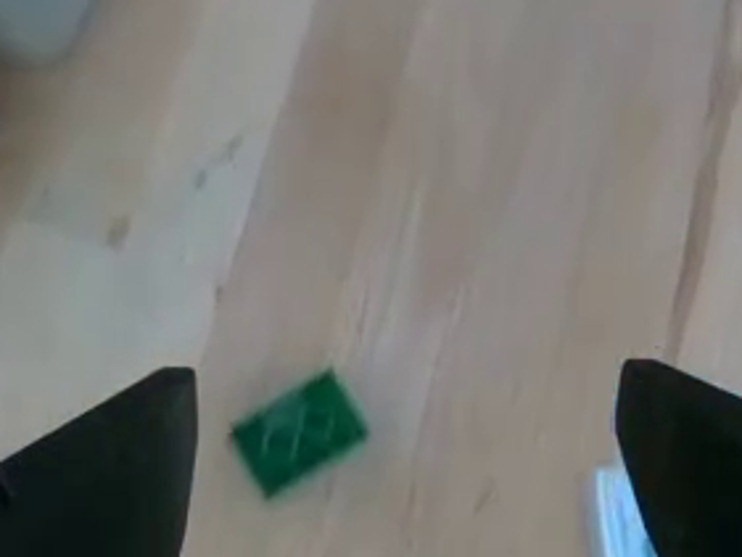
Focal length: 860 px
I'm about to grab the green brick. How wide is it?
Just about 0.031 m.
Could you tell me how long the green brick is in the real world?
It comes to about 0.047 m.
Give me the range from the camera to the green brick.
Roughly 0.323 m.
